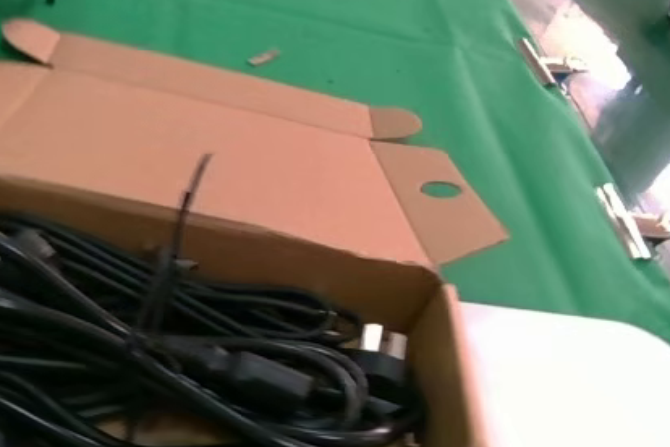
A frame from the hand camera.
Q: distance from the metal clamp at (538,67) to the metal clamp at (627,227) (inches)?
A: 8.4
